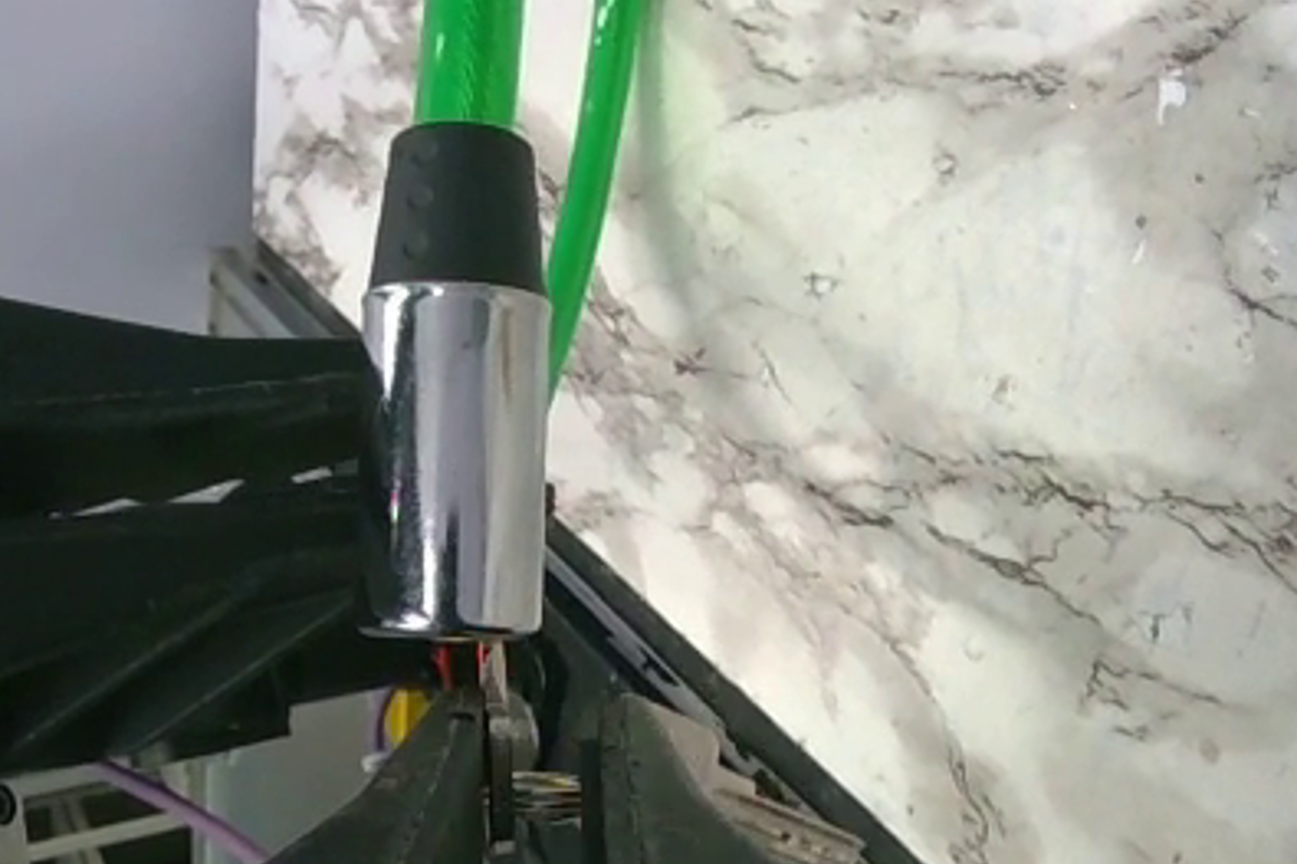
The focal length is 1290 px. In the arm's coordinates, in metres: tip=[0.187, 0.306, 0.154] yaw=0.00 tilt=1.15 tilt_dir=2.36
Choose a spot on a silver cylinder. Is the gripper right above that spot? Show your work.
Silver cylinder: at (458, 349)
Going straight down, the gripper lands at: (1262, 581)
Offset right in the image ≈ -0.004 m
Offset up in the image ≈ 0.043 m
Image right, in the arm's axes = (cos(yaw), sin(yaw)) = (cos(0.00), sin(0.00)) = (1.000, 0.000)
Image up, in the arm's axes = (-sin(yaw), cos(yaw)) = (0.000, 1.000)
Move = offset right × image right + offset up × image up = -0.004 × (1.000, 0.000) + 0.043 × (0.000, 1.000) = (-0.004, 0.043) m
New position = tip + move = (0.187, 0.306) + (-0.004, 0.043) = (0.183, 0.349) m
Distance to move = √((-0.004)² + 0.043²) = 0.043 m
Lined up (within 0.02 m)? 0.043 ≥ 0.02, so no
